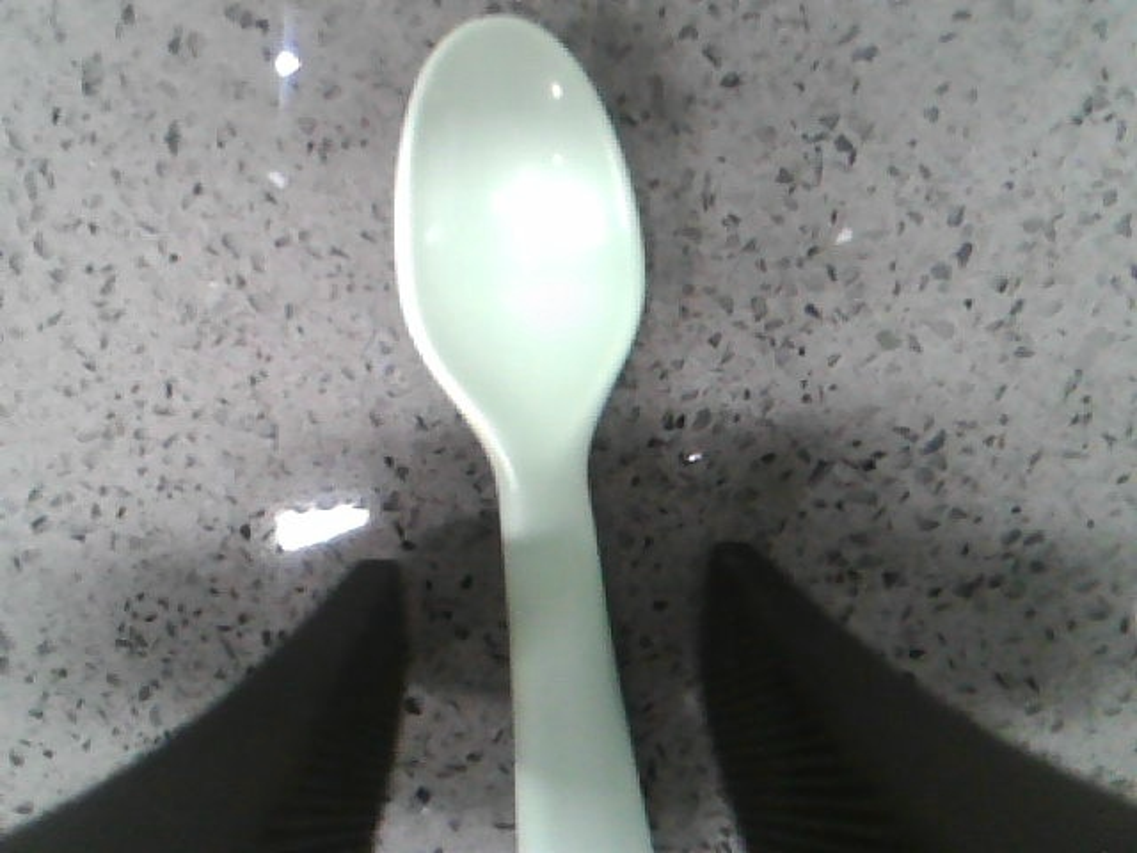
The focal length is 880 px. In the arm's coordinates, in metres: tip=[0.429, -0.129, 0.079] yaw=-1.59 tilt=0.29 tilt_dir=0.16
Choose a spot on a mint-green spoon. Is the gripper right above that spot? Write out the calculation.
Mint-green spoon: pixel (519, 249)
Spot straight below the gripper: (551, 608)
Gap right in the picture: about -0.005 m
Gap up in the picture: about 0.048 m
Picture right, in the arm's axes = (cos(yaw), sin(yaw)) = (cos(-1.59), sin(-1.59)) = (-0.019, -1.000)
Picture up, in the arm's axes = (-sin(yaw), cos(yaw)) = (1.000, -0.019)
Move = gap right * picture right + gap up * picture up = -0.005 * (-0.019, -1.000) + 0.048 * (1.000, -0.019) = (0.048, 0.004) m
Target = tip + move = (0.429, -0.129) + (0.048, 0.004) = (0.477, -0.125) m
Length of the move = sqrt(0.048^2 + 0.004^2) = 0.048 m
Lined up (within 0.02 m)? 0.048 >= 0.02, so no
